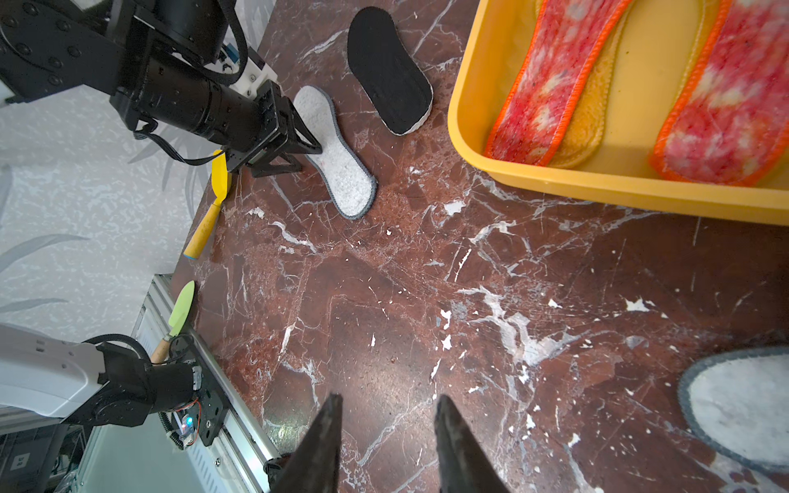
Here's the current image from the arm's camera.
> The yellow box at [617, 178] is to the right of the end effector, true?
yes
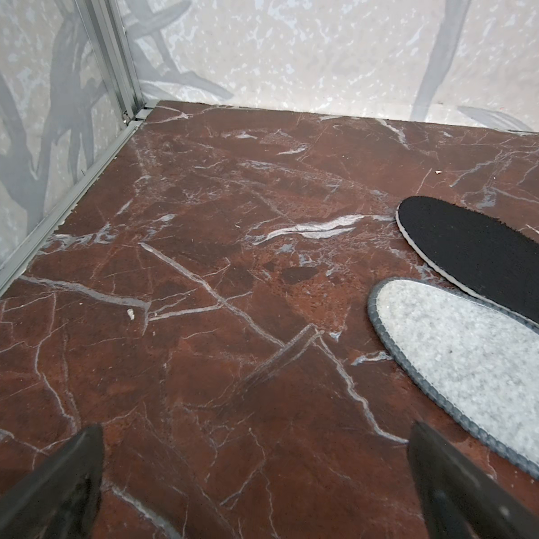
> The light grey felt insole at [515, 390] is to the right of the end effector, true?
yes
